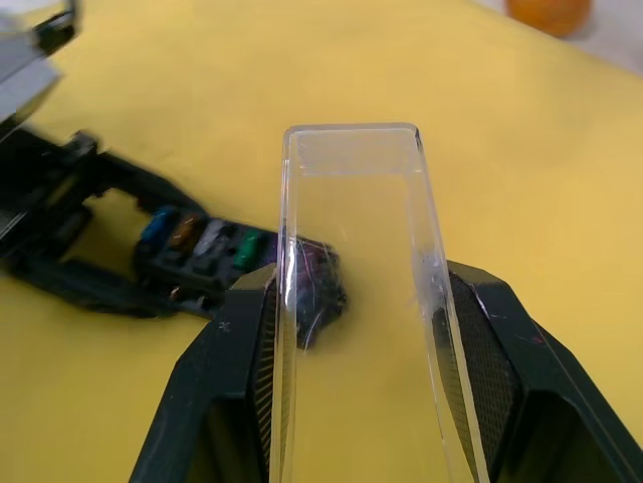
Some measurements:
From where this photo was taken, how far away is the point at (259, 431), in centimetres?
6.1 centimetres
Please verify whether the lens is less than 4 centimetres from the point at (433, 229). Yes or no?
no
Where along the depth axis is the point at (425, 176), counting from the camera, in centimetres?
11.0 centimetres
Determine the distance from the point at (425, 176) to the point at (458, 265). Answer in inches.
1.2 inches
